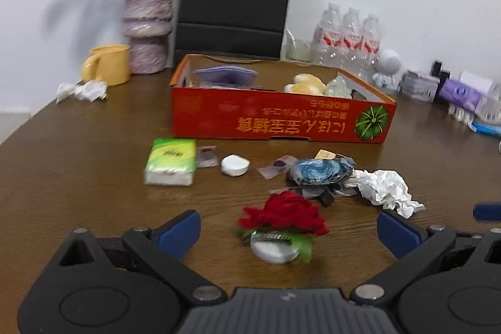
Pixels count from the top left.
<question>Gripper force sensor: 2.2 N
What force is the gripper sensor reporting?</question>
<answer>The gripper sensor reports a force of 2.2 N.</answer>
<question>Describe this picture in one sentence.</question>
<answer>A robot gripper with two dark jaws is in front of a brown table that holds a red flower, crumpled tissues, a green and yellow pack, a red box and other small items.</answer>
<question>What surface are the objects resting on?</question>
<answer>A brown wooden table</answer>
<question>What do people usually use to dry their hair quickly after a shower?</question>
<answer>A hair dryer</answer>
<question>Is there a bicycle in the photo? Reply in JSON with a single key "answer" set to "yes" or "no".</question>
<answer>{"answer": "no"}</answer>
<question>is the object at x=234, y=165 thinner than 0.016 metres across
True or false?</question>
<answer>False.</answer>
